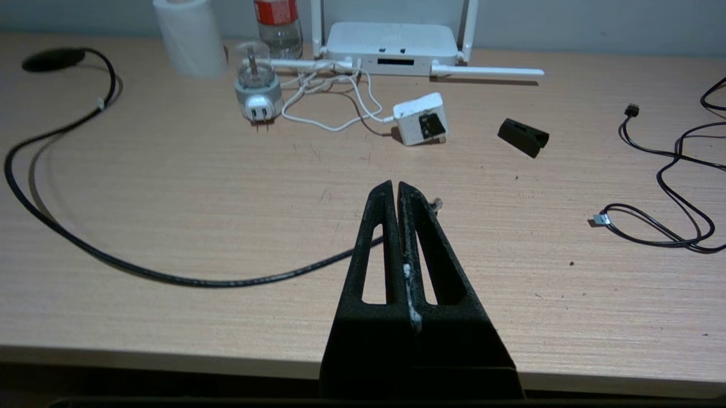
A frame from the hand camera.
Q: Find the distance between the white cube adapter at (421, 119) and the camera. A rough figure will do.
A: Looks like 17 in.
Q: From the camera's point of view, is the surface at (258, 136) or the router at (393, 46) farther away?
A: Farther: the router at (393, 46)
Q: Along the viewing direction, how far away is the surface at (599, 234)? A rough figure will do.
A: The camera is 15 in from the surface at (599, 234).
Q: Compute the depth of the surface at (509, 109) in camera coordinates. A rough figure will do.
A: It's 21 in away.
